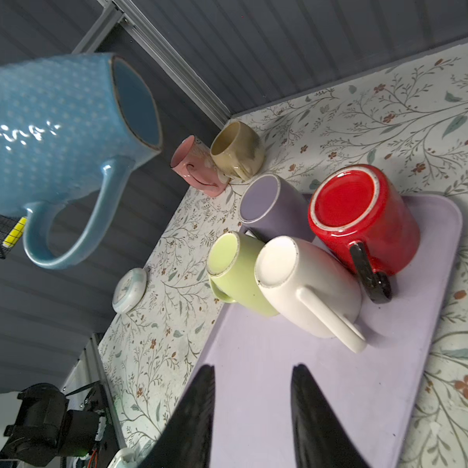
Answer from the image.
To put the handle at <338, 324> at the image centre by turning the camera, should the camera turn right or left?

right

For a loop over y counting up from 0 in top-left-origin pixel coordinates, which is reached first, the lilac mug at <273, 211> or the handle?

the lilac mug

